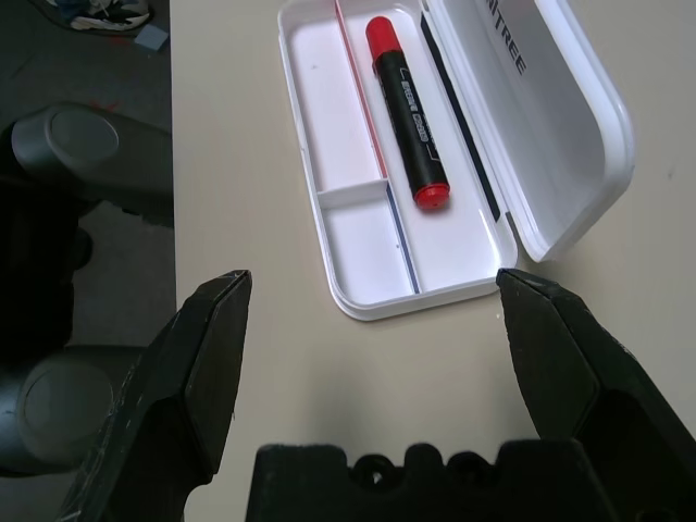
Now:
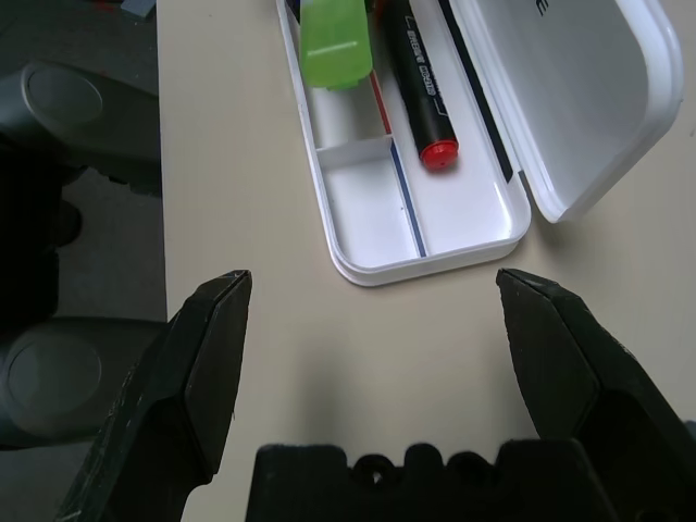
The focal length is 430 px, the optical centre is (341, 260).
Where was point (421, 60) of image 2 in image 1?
[414, 109]
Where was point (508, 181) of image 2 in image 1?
[496, 220]
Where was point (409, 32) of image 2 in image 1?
[403, 82]
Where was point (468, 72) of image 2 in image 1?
[458, 118]
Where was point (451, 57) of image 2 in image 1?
[443, 104]
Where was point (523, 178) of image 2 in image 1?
[510, 219]
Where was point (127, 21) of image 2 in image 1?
[141, 54]
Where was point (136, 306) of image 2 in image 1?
[144, 331]
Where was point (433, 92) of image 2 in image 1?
[426, 139]
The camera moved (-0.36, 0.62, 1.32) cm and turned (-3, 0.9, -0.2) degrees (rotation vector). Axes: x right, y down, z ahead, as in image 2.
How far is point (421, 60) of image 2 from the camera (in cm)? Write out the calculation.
Match in image 1: (414, 109)
Lens distortion: small
Corrected for the turn = (414, 109) rotated by (3, -0.9, 0.2) degrees = (409, 84)
Disparity in y = 84 - 60 = 24 px
Pixels from centre = 84 - 260 = -176 px
Depth = (focal length × move down - pixels from centre × move ahead) / disparity = (430 × 0.62 - (-176) × 1.32) / 24 = (266.6 - (-232.32)) / 24 = 498.92 / 24 = 20.8 cm
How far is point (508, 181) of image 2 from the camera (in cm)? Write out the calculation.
Match in image 1: (496, 220)
Lens distortion: small
Corrected for the turn = (496, 220) rotated by (3, -0.9, 0.2) degrees = (490, 198)
Disparity in x = 490 - 508 = -18 px
Pixels from centre = 490 - 341 = 149 px
Depth = (focal length × move right - pixels from centre × move ahead) / disparity = (430 × (-0.36) - 149 × 1.32) / (-18) = (-154.8 - 196.68) / (-18) = -351.48 / (-18) = 19.5 cm
